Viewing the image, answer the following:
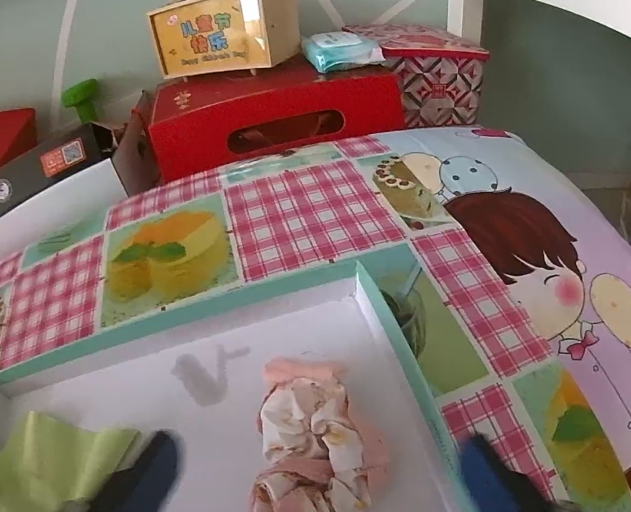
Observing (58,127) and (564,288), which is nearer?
(564,288)

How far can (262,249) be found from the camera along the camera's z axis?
10.56 inches

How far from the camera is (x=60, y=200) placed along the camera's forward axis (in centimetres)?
35.9

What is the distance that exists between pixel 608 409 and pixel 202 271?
290 millimetres

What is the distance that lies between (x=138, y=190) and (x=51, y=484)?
1.207ft

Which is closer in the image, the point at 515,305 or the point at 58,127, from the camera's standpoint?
the point at 515,305

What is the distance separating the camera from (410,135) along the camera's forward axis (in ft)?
1.26

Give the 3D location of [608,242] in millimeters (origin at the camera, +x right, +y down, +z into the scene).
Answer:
(253, -28, 242)

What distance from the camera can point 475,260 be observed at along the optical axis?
24.4 cm

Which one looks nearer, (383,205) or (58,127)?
(383,205)

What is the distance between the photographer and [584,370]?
17.0 cm

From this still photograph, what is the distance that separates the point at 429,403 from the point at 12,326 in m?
0.35

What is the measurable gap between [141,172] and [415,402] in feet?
1.48

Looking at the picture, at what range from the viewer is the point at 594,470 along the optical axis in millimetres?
127

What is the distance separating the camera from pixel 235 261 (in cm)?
26.3

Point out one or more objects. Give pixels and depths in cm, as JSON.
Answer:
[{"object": "rolled pink patterned cloth", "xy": [310, 482], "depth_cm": 12.9}, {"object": "green cloth", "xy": [46, 462], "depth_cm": 14.9}]

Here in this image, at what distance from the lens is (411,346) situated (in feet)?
0.66

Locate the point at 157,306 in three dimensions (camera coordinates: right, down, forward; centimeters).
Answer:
(-11.3, 3.3, 24.0)
